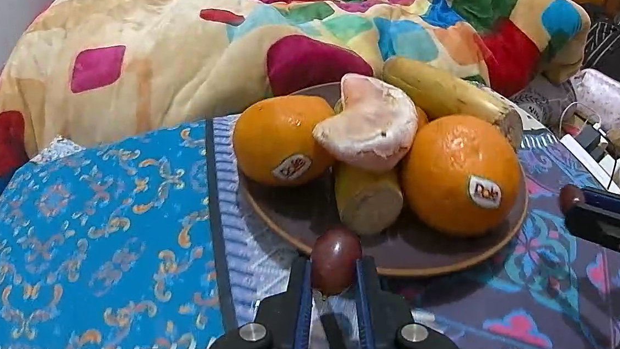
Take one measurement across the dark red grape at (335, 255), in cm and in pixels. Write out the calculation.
True size: about 2.7 cm
Opposite edges: (324, 296), (344, 228)
Size in pixels = sqrt((344 - 324)^2 + (296 - 228)^2) = 71 px
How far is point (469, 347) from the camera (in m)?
0.14
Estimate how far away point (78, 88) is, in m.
0.38
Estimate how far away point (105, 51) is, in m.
0.41
